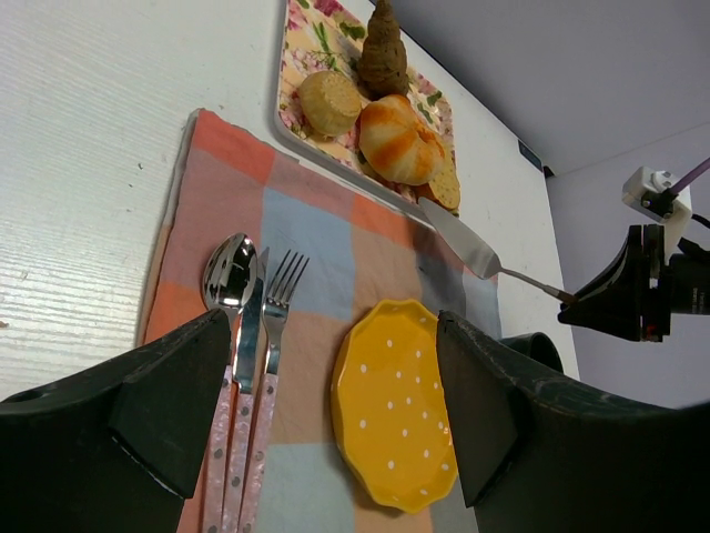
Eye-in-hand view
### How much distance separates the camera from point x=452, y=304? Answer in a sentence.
Along the camera's viewing axis, point x=452, y=304 is 53.8cm out.

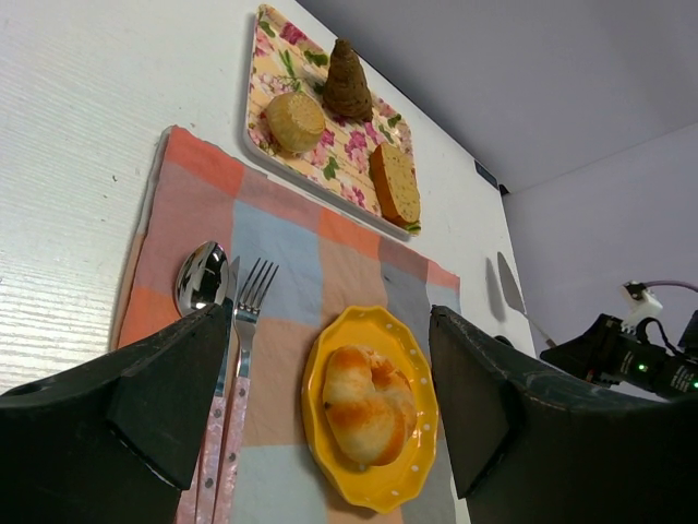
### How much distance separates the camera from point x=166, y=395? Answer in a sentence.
Along the camera's viewing axis, point x=166, y=395 is 9.9cm out.

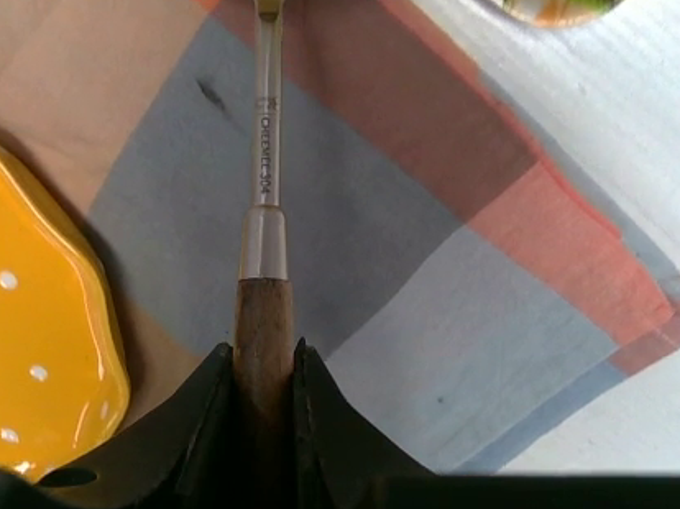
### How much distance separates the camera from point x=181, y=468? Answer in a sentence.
Along the camera's viewing axis, point x=181, y=468 is 7.7cm out.

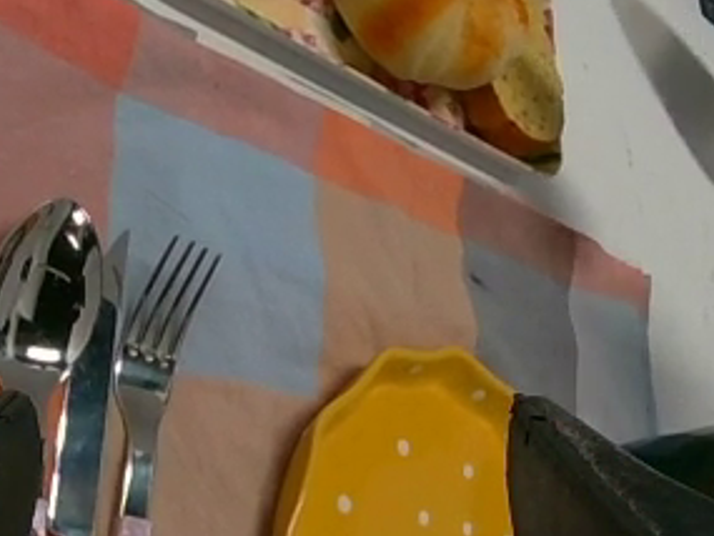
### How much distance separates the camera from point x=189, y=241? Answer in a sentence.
Along the camera's viewing axis, point x=189, y=241 is 37.9cm out.

